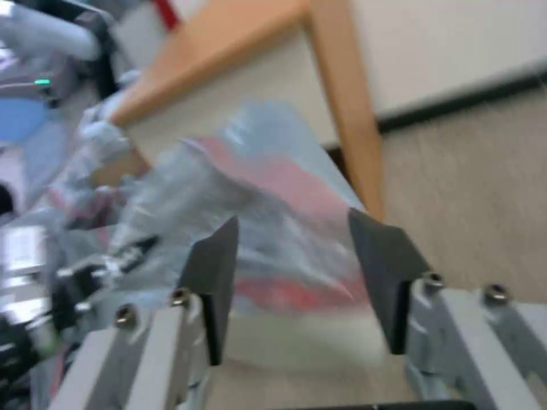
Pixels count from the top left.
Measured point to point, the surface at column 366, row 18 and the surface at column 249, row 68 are 0.437 m apart.
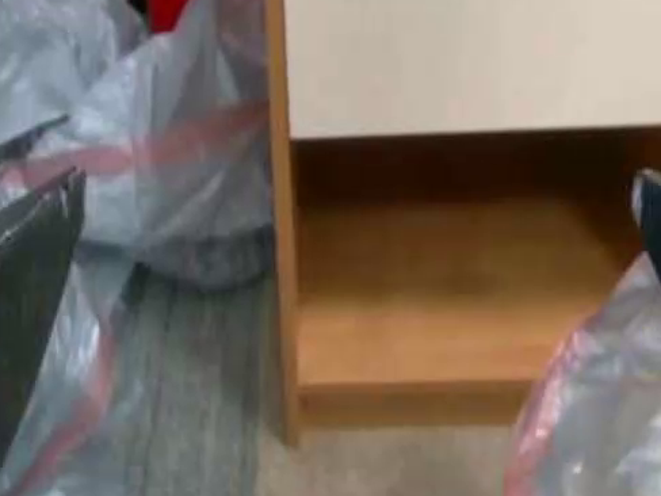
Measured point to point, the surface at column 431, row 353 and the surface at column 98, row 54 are 0.490 m apart.
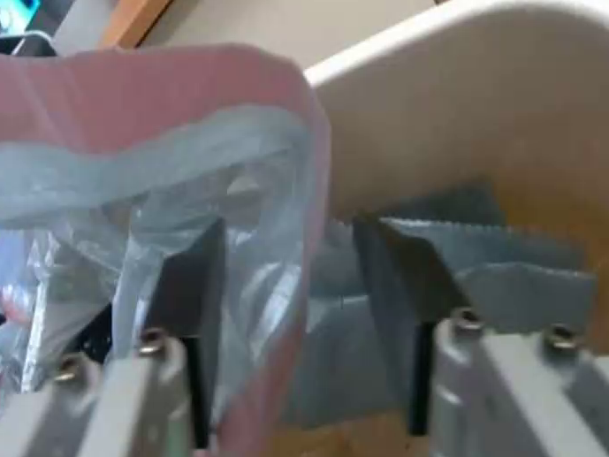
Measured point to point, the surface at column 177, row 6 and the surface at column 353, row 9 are 0.157 m apart.
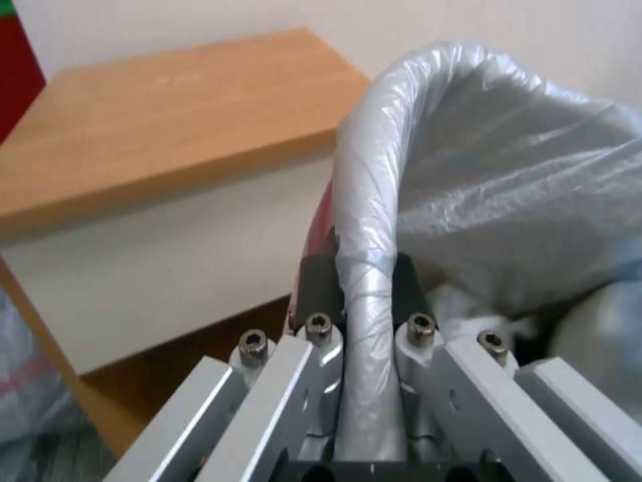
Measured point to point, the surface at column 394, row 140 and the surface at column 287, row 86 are 0.307 m apart.
